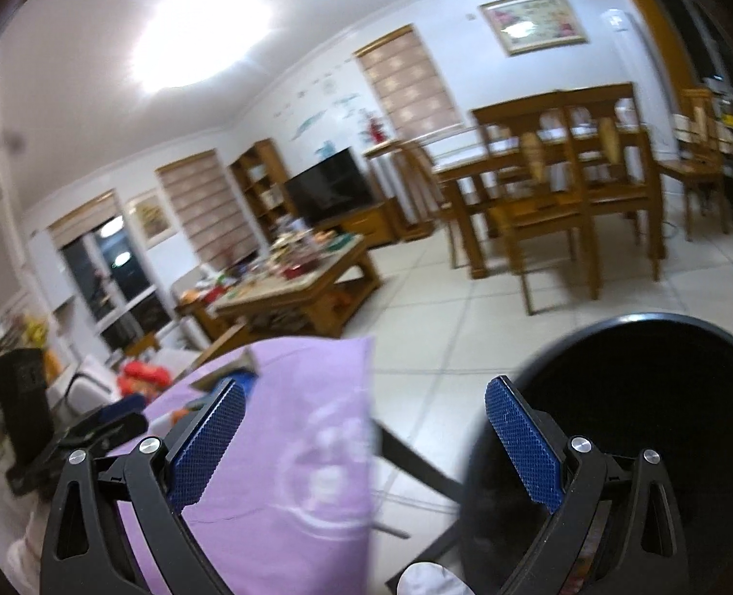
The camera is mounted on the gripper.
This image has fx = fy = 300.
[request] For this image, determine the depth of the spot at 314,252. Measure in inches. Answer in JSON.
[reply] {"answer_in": 81.2}
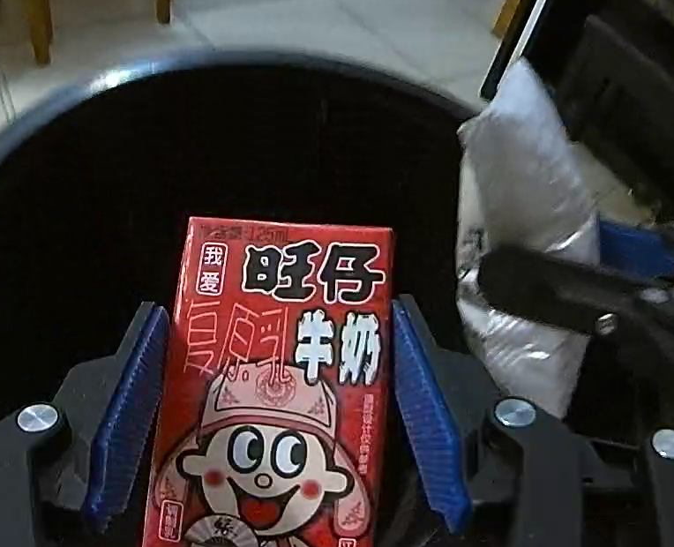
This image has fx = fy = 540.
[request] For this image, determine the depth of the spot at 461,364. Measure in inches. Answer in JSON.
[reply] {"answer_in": 3.9}
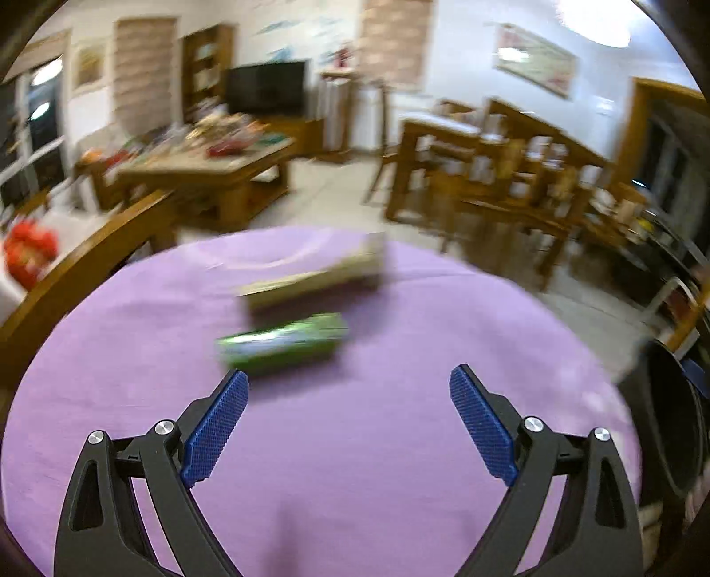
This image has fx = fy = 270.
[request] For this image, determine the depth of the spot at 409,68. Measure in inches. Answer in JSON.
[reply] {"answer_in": 87.2}
